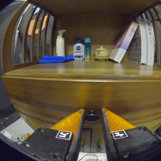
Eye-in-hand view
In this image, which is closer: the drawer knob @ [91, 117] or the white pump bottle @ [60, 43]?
The drawer knob

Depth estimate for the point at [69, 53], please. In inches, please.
18.9 inches

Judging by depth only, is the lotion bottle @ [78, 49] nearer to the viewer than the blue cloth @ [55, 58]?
Nope

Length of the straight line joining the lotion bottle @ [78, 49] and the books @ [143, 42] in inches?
13.2 inches

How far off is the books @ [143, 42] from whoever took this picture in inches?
9.2 inches

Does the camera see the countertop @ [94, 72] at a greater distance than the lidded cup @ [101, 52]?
Nope

